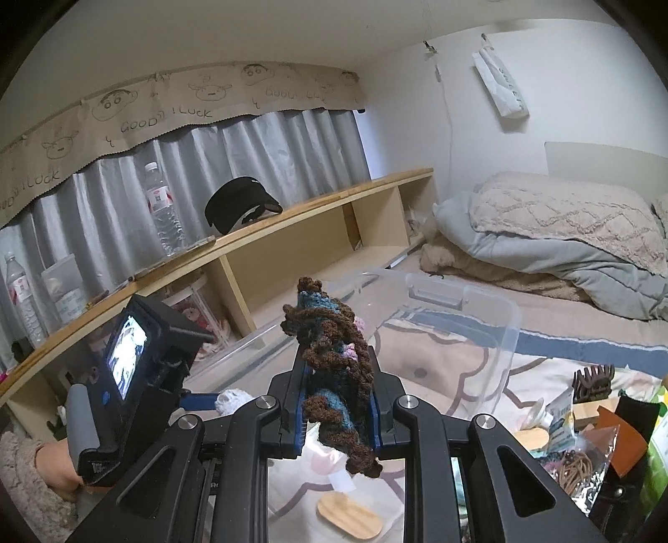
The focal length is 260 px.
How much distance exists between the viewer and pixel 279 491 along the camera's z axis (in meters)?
0.28

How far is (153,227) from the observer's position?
64.7 cm

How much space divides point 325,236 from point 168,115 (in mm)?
760

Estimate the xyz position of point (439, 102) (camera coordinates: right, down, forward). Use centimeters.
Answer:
(46.2, -83.3, 87.1)

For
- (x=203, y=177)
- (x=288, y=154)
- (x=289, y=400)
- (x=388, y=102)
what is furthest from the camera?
(x=388, y=102)

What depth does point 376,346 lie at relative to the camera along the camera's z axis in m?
0.54

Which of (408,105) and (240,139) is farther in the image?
(408,105)

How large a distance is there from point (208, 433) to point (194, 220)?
0.83m

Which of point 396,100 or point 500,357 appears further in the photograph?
point 396,100

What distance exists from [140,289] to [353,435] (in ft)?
1.65

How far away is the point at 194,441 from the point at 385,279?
37.4 cm

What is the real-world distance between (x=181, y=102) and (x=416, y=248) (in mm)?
1050

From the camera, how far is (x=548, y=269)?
506mm

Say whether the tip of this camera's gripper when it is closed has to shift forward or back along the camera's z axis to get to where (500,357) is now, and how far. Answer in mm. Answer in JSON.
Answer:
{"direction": "forward", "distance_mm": 71}

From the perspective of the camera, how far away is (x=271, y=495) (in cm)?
27.6

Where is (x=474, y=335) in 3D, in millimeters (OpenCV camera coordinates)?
(285, 99, 474)

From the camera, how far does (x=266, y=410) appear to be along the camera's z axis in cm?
7.4

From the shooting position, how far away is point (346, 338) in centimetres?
9.6

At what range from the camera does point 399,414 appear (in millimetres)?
73

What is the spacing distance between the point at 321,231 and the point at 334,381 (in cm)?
96.1

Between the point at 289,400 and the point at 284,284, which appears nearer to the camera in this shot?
the point at 289,400

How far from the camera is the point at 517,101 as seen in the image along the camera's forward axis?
57.0 centimetres

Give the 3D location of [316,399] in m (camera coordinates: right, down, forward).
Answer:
(-0.007, 0.037, 0.081)

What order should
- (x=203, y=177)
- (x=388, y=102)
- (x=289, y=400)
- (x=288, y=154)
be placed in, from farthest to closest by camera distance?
(x=388, y=102), (x=288, y=154), (x=203, y=177), (x=289, y=400)

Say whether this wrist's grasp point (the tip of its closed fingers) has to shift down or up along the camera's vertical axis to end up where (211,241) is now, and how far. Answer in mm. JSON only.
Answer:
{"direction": "up", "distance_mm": 131}

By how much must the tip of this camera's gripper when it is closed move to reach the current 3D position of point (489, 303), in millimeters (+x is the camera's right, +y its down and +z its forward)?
(200, -16, 167)

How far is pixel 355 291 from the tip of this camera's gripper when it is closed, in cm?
28.6
